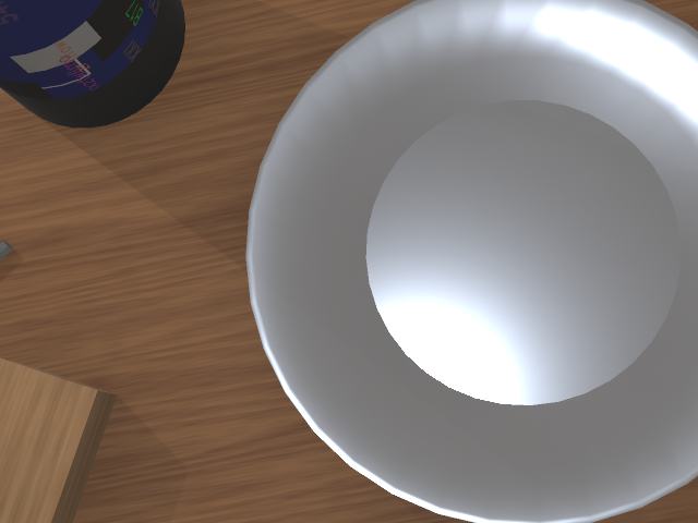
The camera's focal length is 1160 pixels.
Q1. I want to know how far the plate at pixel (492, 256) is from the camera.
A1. 47.9 cm

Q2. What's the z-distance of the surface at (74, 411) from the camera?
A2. 46.7 cm

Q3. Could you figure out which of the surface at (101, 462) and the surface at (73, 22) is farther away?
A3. the surface at (101, 462)

